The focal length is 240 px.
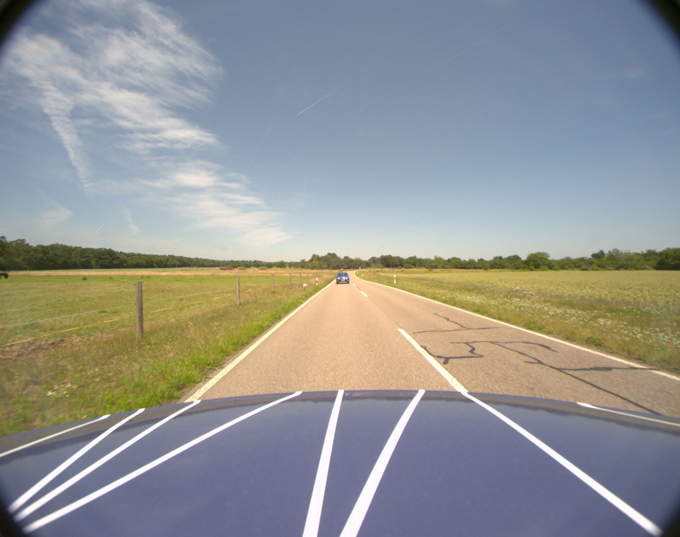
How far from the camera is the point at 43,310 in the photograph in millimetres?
10980

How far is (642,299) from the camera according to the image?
10274mm

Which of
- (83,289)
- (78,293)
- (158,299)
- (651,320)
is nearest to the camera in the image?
(651,320)

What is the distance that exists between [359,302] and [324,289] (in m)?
9.97

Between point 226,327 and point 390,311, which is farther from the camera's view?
point 390,311

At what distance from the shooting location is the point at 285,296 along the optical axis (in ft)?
48.7

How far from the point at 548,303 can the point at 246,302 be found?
50.2 feet

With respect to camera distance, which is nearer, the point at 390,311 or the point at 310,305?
the point at 390,311

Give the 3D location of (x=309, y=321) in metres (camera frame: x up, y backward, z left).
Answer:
(-1.68, -7.90, 1.05)

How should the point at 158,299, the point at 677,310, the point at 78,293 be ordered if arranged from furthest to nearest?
the point at 78,293 > the point at 158,299 > the point at 677,310

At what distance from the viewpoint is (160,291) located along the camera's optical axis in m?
17.5

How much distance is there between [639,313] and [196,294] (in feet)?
73.9

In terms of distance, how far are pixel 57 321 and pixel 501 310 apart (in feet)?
54.1

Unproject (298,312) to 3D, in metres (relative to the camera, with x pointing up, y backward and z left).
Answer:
(-1.70, -9.96, 1.80)

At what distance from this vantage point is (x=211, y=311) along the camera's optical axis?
9709 millimetres

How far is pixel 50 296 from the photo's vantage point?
15596 mm

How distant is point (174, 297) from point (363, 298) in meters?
12.1

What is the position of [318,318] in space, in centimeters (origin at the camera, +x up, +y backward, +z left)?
(-167, -833, 81)

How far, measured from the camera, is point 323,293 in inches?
710

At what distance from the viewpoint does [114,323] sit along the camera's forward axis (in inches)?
317

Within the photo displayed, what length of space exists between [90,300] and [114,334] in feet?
36.3

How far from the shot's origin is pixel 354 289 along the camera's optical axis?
21.0 m

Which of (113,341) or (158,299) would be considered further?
(158,299)
